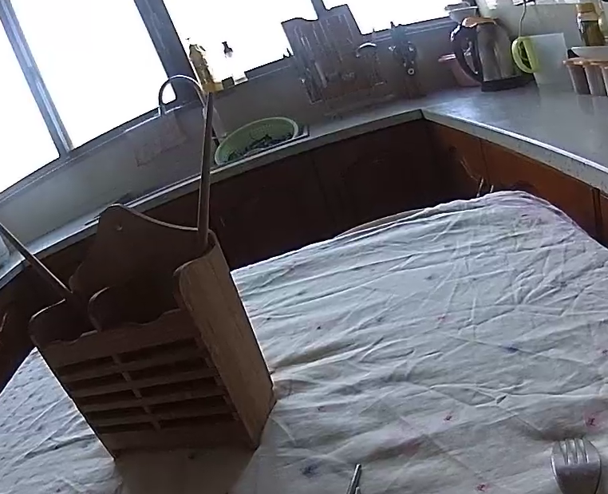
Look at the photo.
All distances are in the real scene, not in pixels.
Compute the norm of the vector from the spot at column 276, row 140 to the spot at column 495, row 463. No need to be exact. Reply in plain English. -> Straight line: 155 cm.
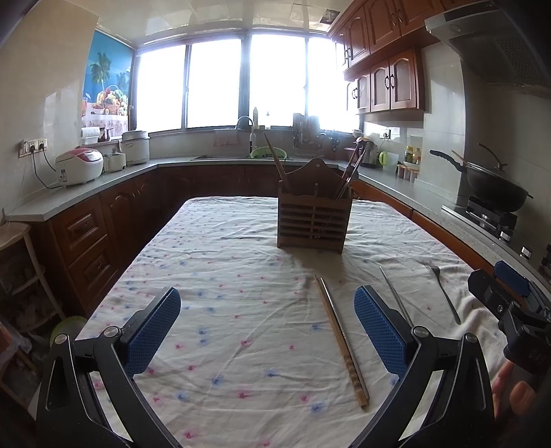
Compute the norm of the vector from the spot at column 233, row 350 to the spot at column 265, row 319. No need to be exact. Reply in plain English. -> Straight line: 7 cm.
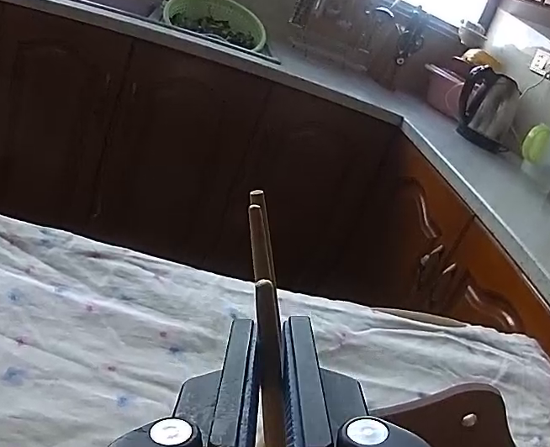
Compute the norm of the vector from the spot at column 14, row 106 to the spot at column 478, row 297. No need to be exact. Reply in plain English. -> Straight line: 117 cm.
